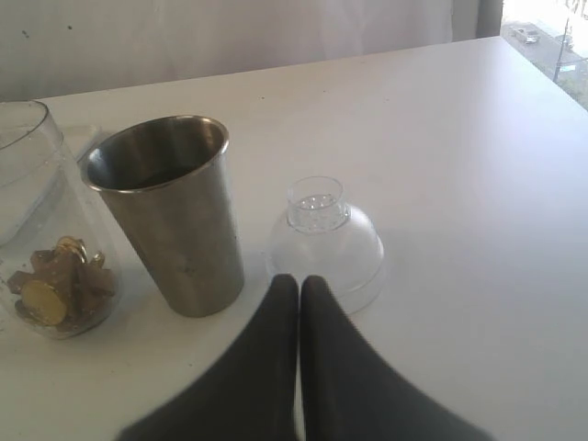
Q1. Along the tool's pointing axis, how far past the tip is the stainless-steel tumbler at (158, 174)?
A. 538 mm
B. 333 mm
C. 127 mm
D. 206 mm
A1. D

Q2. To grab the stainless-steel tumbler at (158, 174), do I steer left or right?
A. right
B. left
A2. B

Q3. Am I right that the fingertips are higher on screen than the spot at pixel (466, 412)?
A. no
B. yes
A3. B

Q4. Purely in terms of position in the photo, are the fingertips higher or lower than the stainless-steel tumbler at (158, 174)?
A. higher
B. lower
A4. B

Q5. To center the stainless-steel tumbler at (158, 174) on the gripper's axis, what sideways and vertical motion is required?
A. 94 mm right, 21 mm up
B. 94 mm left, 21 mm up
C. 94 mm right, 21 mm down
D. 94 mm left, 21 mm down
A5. D

